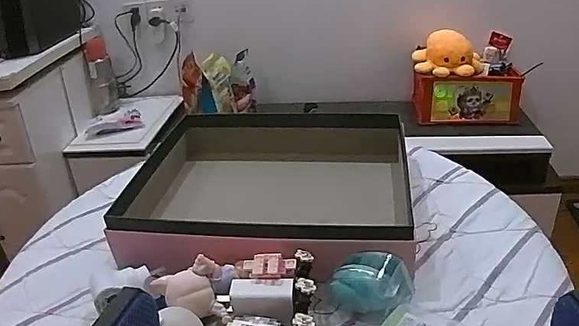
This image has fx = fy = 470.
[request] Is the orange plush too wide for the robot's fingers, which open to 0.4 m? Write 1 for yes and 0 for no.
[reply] 0
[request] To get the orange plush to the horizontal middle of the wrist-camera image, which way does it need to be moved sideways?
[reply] Left
